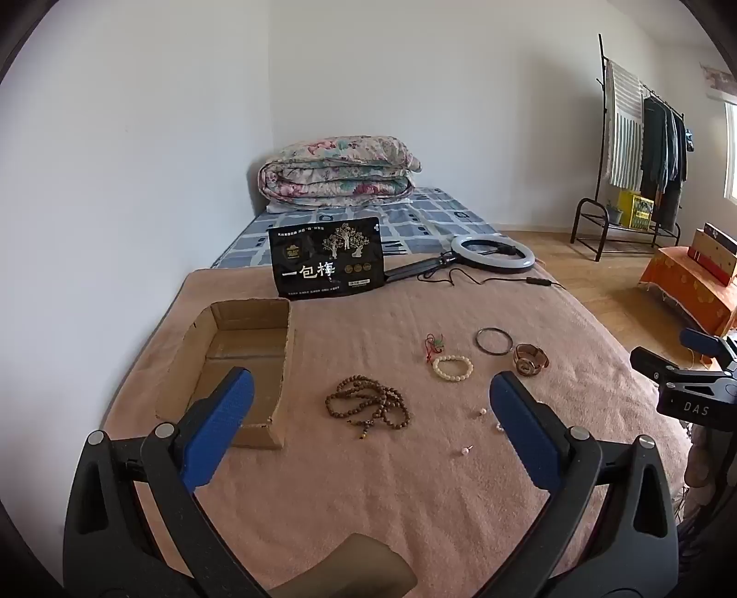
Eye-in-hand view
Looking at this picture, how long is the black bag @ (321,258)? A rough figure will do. roughly 23 centimeters
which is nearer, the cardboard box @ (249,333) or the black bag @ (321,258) the cardboard box
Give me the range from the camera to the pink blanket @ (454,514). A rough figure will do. roughly 22 centimeters
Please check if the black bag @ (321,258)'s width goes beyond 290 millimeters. no
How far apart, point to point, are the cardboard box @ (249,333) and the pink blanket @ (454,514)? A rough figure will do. roughly 44 centimeters
